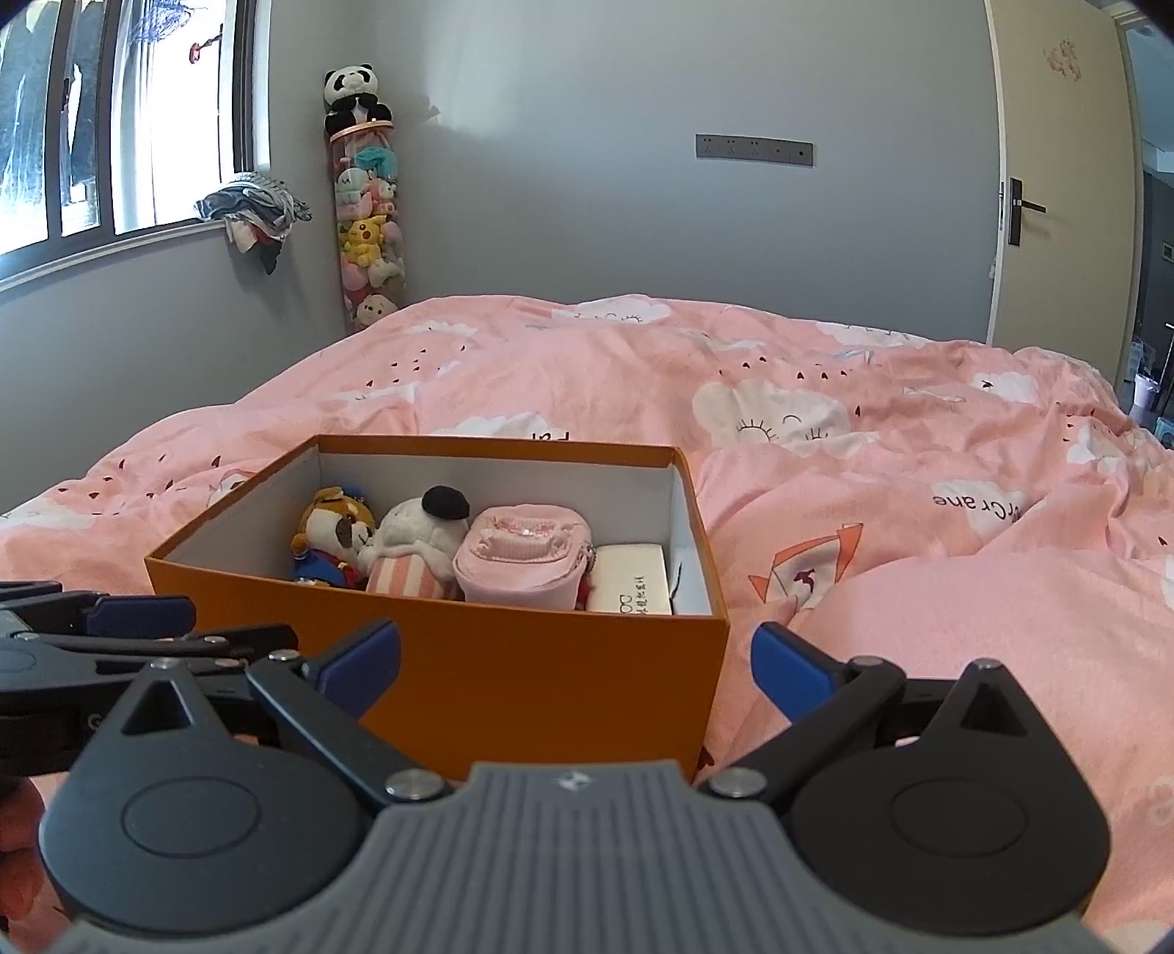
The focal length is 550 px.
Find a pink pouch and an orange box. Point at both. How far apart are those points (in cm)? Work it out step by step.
Pink pouch: at (527, 555), depth: about 35.8 cm
Orange box: at (495, 684), depth: about 22.3 cm
Offset across the image: about 4.2 cm
Depth offset = 35.8 - 22.3 = 13.5 cm
Distance = sqrt(offset across the image^2 + depth offset^2) = sqrt(4.2^2 + 13.5^2) = 14.1 cm
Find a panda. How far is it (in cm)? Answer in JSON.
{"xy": [348, 91], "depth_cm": 159.8}
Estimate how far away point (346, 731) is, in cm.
6.7
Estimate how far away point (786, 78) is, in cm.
138.4
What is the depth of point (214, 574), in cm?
21.7
